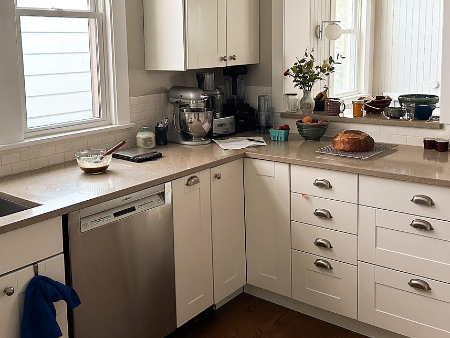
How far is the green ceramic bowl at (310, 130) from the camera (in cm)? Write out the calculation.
Edges: (296, 126), (328, 126)
Actual size ~ 20.2 cm
Size in the image = 328 - 296 = 32 px
Focal length ~ 530 px
Distance from the camera = focal length * actual size / size in the image = 530 * 20.2 / 32 = 334.6 cm
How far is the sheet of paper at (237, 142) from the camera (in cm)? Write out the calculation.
Edges: (218, 145), (264, 140)
Actual size ~ 29.0 cm
Size in the image = sqrt((264 - 218)**2 + (145 - 140)**2) = 46 px
Distance from the camera = focal length * actual size / size in the image = 530 * 29.0 / 46 = 334.1 cm
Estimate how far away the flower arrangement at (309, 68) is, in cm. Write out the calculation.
Edges: (299, 89), (338, 54)
Actual size ~ 35.8 cm
Size in the image = sqrt((338 - 299)**2 + (89 - 54)**2) = 52 px
Distance from the camera = focal length * actual size / size in the image = 530 * 35.8 / 52 = 364.9 cm
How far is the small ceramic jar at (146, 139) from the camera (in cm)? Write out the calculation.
Edges: (145, 127), (145, 149)
Actual size ~ 13.5 cm
Size in the image = 149 - 127 = 22 px
Distance from the camera = focal length * actual size / size in the image = 530 * 13.5 / 22 = 325.2 cm
